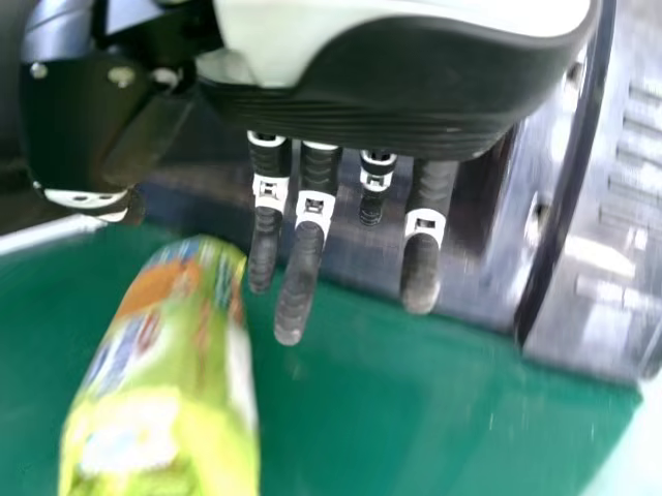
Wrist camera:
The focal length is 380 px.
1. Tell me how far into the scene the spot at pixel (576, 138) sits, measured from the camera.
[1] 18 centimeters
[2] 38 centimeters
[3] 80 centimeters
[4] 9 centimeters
1
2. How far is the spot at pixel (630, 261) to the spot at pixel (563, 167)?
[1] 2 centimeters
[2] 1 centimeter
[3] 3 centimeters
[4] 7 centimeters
4
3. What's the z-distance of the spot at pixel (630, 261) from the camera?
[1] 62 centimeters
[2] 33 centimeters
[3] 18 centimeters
3
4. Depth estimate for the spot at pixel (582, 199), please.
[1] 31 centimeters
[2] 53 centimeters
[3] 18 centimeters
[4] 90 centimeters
3
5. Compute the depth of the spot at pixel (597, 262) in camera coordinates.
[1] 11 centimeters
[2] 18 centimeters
2
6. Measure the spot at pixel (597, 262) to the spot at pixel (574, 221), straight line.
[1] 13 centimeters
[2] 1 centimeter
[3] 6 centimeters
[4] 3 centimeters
4
